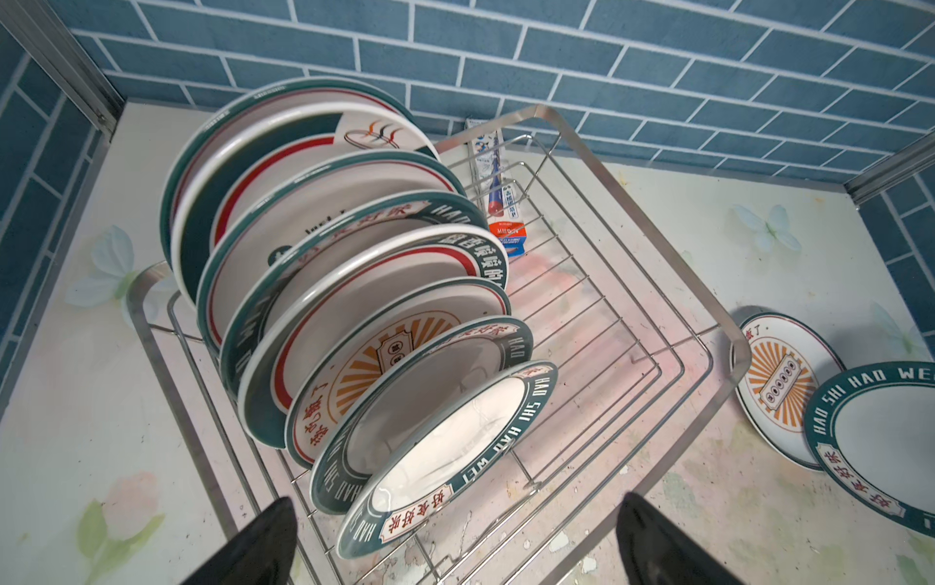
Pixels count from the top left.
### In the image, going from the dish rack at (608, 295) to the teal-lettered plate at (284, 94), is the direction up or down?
up

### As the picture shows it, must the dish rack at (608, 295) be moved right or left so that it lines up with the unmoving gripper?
left

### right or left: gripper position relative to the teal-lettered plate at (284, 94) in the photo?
right

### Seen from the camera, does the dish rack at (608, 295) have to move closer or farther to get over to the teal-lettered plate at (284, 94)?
closer

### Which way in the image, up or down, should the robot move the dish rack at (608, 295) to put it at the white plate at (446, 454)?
down

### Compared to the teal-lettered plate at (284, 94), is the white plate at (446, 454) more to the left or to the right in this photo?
right

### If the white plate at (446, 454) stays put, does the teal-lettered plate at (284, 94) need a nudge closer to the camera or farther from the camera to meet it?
farther

